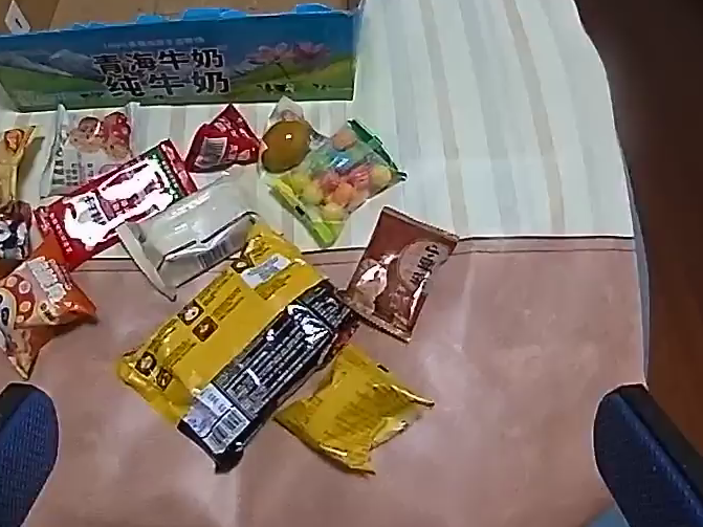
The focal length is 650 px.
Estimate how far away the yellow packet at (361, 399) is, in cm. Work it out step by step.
True size ≈ 8.2 cm
Endpoints: (320, 454), (385, 368)
Apparent size = √((385 − 320)² + (454 − 368)²) = 108 px
Distance from the camera = focal length × true size / apparent size = 650 × 8.2 / 108 = 49.4 cm
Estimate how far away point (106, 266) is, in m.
0.538
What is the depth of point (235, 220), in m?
0.547
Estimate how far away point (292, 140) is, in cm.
58.2
